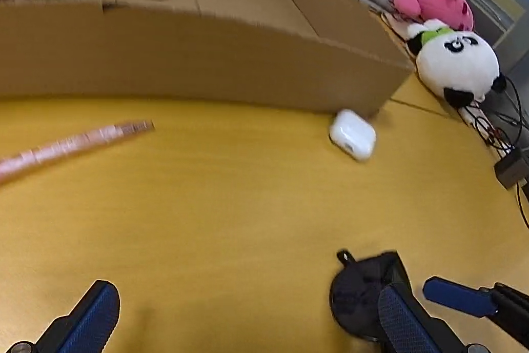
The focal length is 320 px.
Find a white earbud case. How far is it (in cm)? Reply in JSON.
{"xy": [352, 134], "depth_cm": 27.9}
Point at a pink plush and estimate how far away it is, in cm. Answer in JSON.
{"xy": [428, 2], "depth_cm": 54.9}
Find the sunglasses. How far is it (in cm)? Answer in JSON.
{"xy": [362, 300], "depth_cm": 18.8}
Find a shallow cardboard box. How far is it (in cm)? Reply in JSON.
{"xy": [151, 54], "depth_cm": 18.8}
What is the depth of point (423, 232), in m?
0.28
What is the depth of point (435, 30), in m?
0.51
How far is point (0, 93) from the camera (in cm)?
16.9
